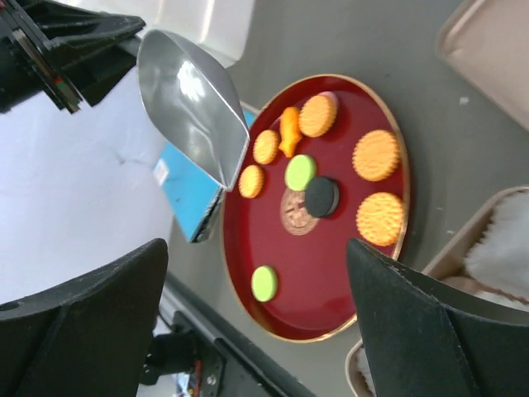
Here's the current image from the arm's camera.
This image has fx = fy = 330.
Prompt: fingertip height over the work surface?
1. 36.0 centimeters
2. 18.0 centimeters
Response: 2.

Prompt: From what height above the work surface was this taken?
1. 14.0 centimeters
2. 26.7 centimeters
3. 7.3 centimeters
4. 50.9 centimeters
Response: 2.

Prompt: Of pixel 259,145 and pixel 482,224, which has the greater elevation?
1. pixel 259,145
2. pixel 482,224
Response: 2.

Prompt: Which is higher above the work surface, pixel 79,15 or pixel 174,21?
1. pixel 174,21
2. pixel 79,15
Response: 2.

